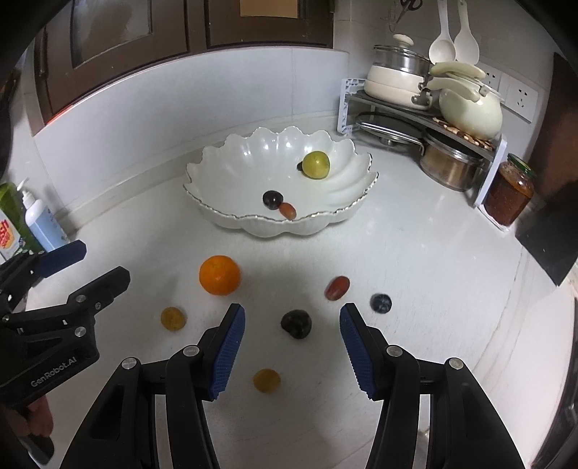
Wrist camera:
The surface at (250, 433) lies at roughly 5.6 inches from the camera.
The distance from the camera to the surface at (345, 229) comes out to 11.9 inches.
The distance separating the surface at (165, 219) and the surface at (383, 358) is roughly 14.2 inches.
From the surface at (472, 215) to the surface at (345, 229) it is 11.6 inches.
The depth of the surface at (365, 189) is 10.6 inches.
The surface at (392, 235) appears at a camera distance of 11.7 inches.
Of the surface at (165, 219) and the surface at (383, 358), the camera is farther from the surface at (165, 219).
